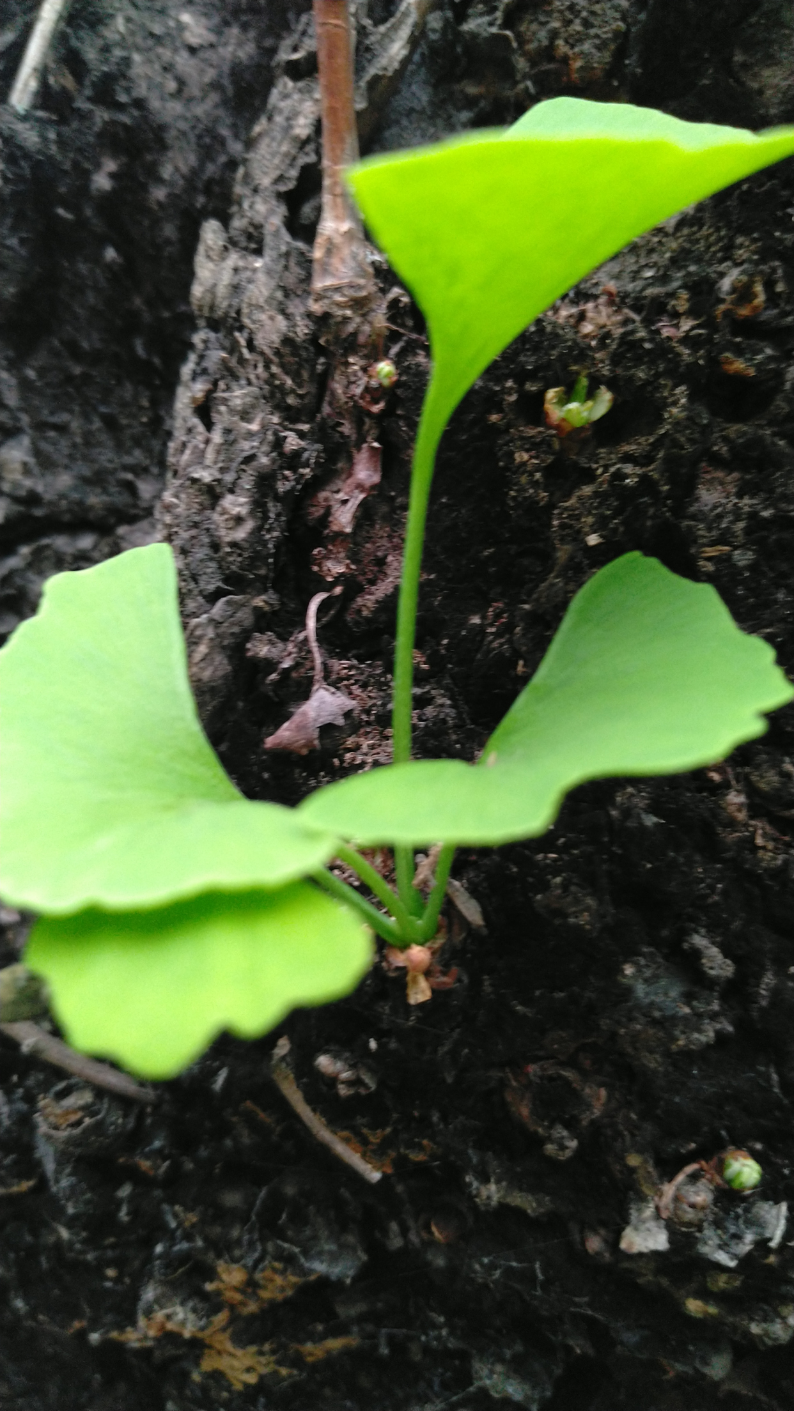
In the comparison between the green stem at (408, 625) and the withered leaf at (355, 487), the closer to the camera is the green stem.
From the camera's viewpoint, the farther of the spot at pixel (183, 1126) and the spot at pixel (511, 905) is the spot at pixel (183, 1126).
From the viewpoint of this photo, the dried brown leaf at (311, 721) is 12.2 centimetres away.
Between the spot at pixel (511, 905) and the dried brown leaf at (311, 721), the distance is 3.5 centimetres.
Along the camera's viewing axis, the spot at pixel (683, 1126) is 11.2 centimetres out.
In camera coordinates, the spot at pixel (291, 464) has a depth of 12.9 centimetres.
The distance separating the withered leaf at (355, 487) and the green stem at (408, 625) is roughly 3.8 centimetres.
